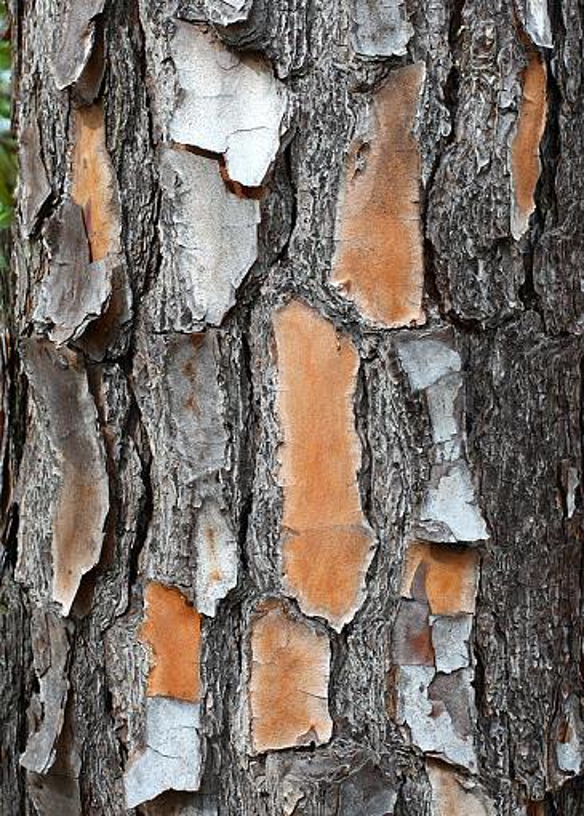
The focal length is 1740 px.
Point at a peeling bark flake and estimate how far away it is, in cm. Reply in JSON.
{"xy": [319, 468], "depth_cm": 86.6}
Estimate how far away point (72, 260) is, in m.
0.905
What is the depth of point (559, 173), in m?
0.905
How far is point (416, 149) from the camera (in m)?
0.866
